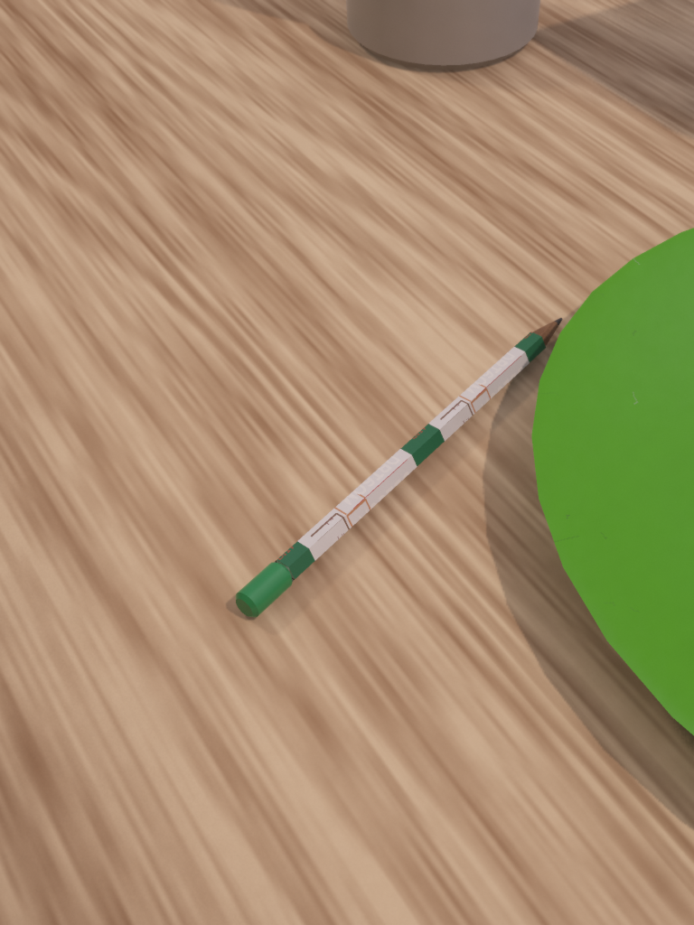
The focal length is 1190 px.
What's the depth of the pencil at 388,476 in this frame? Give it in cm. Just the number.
30
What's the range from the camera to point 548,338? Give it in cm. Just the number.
34
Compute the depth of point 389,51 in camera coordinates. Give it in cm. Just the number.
46
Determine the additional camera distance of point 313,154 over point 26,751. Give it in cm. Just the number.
17
